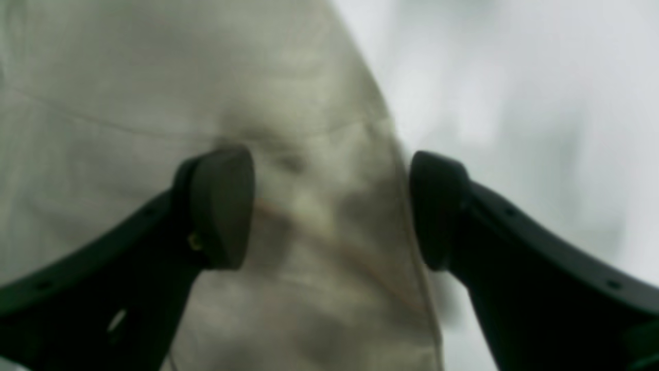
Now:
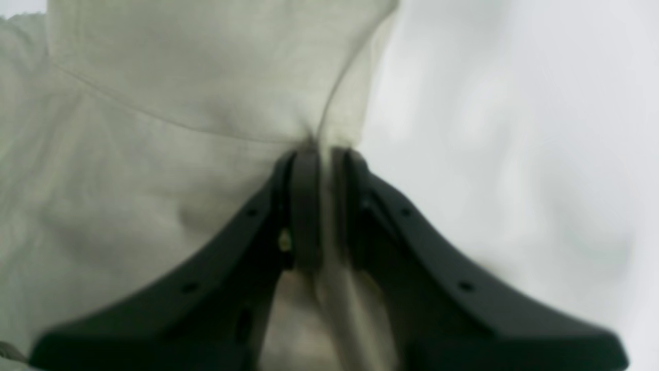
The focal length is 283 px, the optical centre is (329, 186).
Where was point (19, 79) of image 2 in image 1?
out of view
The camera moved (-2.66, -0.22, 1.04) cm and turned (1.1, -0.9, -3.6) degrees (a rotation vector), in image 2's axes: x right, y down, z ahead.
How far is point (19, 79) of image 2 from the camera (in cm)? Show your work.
Same point in image 1: out of view, so can't triangulate
Depth ≈ 11.7 cm
